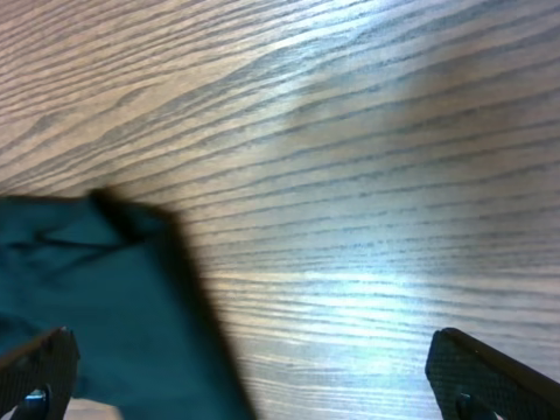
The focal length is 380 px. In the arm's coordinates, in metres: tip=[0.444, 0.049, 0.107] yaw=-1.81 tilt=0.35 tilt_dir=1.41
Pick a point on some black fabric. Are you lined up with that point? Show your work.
Black fabric: pixel (75, 263)
Spot straight below the gripper: (330, 185)
Error right in the picture ≈ -0.173 m
Error up in the picture ≈ -0.080 m
Picture right, in the arm's axes = (cos(yaw), sin(yaw)) = (cos(-1.81), sin(-1.81)) = (-0.237, -0.972)
Picture up, in the arm's axes = (-sin(yaw), cos(yaw)) = (0.972, -0.237)
Move = error right * picture right + error up * picture up = -0.173 * (-0.237, -0.972) + (-0.080) * (0.972, -0.237) = (-0.037, 0.187) m
Target = tip + move = (0.444, 0.049) + (-0.037, 0.187) = (0.407, 0.236) m
Length of the move = sqrt((-0.037)^2 + 0.187^2) = 0.191 m
Lined up (within 0.02 m)? 0.191 >= 0.02, so no
